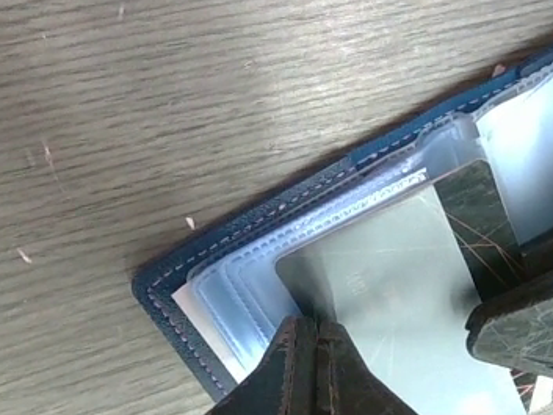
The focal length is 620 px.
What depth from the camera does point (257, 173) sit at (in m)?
0.138

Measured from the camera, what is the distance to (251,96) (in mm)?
131

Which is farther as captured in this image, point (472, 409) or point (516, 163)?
point (472, 409)

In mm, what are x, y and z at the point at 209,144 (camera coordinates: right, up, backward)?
(-14, 13, -132)

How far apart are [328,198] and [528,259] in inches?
2.13

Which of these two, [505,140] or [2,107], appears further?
[505,140]

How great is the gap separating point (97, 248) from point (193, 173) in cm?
2.6

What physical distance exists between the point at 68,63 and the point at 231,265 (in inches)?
2.06

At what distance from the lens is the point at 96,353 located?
14.4cm

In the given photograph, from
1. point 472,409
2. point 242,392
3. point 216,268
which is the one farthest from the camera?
point 472,409

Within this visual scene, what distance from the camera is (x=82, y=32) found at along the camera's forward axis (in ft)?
0.384

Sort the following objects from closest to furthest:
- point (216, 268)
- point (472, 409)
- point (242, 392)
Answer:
point (242, 392) → point (216, 268) → point (472, 409)

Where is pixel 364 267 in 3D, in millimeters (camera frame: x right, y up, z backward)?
(21, -14, -144)

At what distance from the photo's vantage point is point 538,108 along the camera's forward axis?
0.145 m

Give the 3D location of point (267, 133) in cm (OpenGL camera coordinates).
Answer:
(-0.2, 1.6, -13.5)

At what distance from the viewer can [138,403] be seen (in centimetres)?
15.4

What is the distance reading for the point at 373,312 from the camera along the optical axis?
14.9 cm

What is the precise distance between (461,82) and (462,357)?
0.236 feet

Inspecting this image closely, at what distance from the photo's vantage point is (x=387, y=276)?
0.146 metres

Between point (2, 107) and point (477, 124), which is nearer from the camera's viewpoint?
point (2, 107)

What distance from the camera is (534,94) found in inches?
5.67

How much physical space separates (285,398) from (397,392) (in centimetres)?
7.9

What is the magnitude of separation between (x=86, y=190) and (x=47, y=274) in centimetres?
2.1
